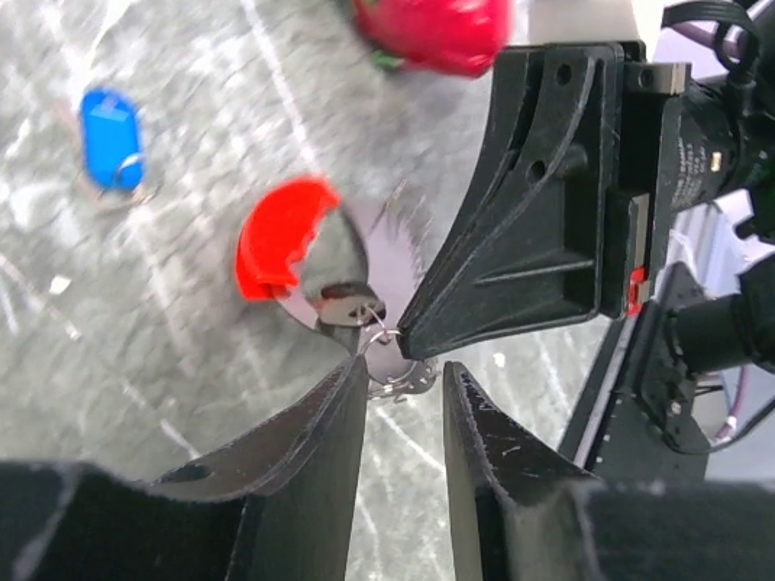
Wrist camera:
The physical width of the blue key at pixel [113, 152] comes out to 22 mm.
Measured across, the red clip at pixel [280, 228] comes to 27 mm.
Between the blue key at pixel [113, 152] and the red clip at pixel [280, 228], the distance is 79 mm.
